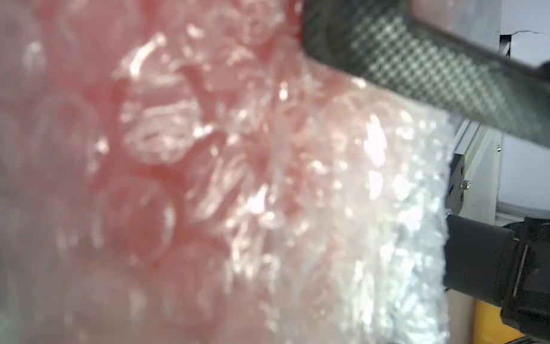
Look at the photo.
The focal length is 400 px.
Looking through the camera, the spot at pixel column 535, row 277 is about 34 cm away.
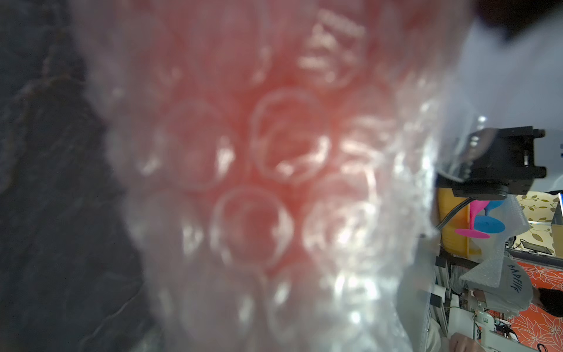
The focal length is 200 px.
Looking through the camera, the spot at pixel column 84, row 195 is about 7 cm away.
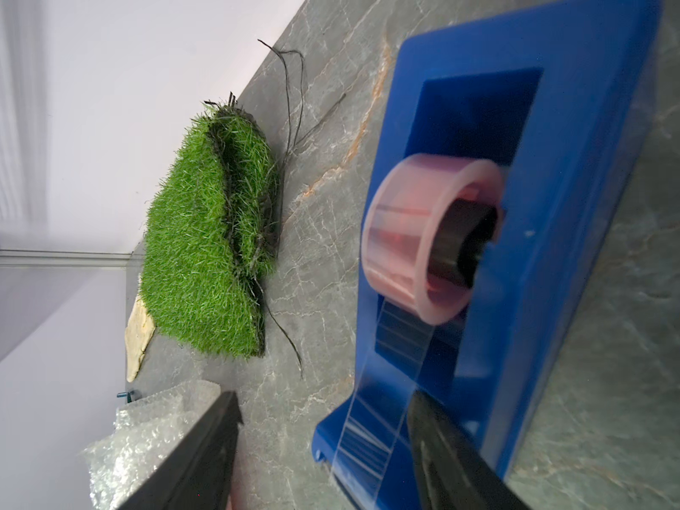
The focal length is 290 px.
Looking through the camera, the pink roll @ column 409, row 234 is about 7 cm away.
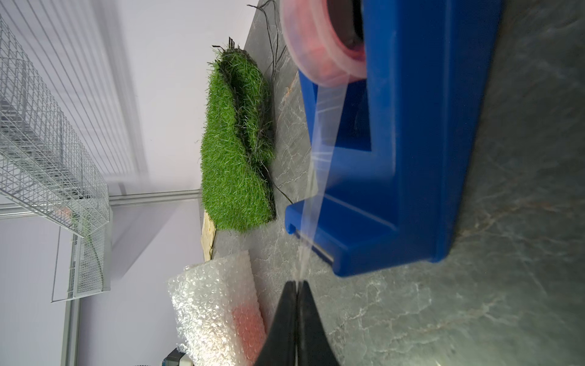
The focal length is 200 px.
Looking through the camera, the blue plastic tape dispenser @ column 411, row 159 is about 7 cm away.
